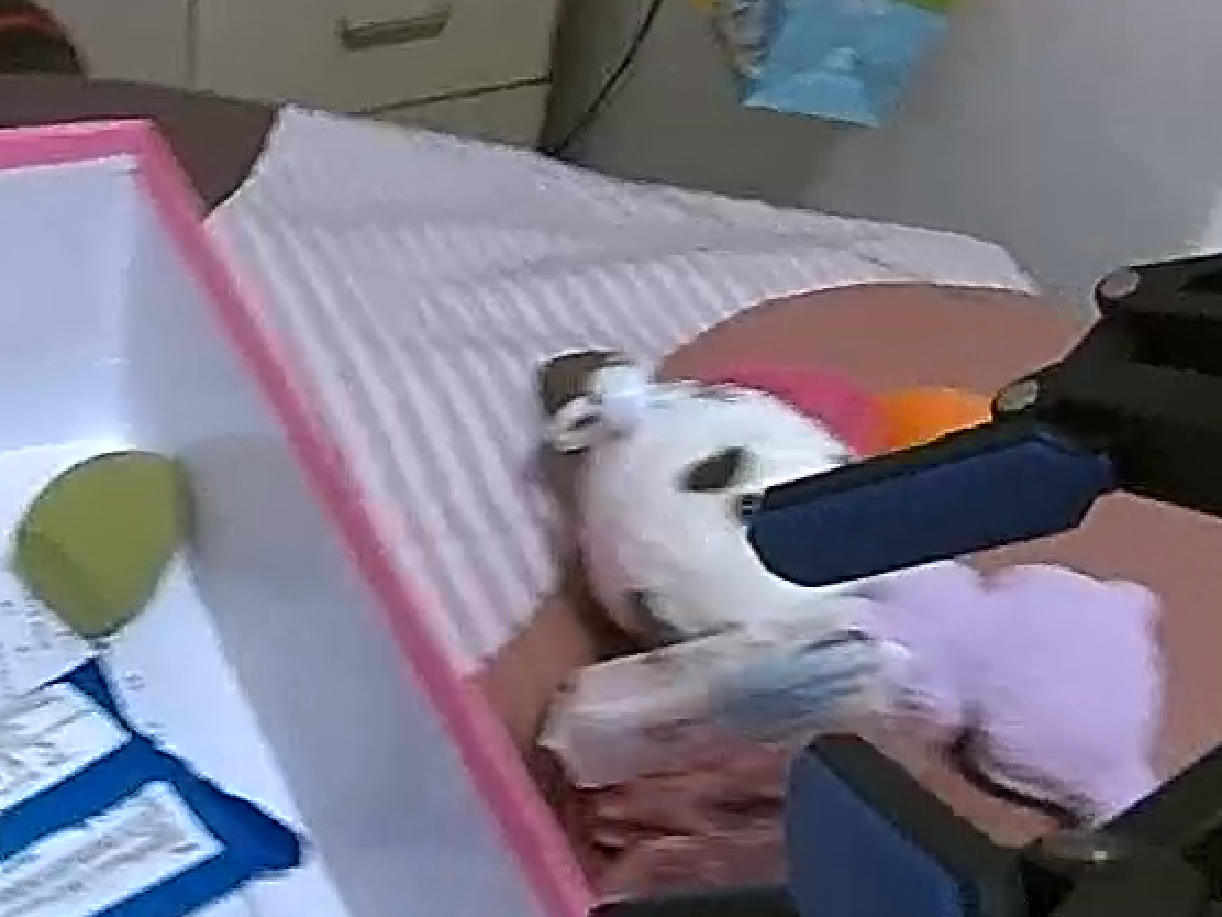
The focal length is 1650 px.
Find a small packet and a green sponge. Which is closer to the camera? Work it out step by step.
Small packet: at (700, 695), depth ≈ 38.4 cm
Green sponge: at (100, 535), depth ≈ 42.4 cm
Comparison: 38.4 < 42.4
Closer: small packet
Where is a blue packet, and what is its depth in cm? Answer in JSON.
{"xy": [117, 865], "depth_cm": 34.9}
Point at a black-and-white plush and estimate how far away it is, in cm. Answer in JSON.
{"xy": [678, 491], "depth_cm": 41.8}
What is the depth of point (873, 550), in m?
0.24
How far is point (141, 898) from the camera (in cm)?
34.7
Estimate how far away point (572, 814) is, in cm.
40.3
